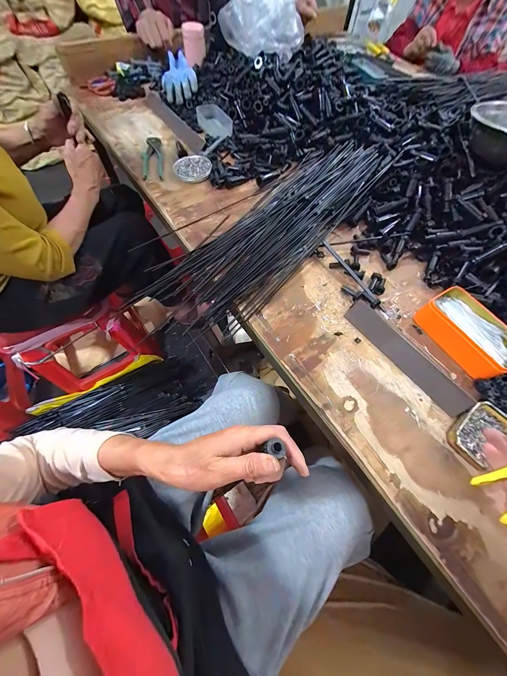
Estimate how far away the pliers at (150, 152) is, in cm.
63.2
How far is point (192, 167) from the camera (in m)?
0.60
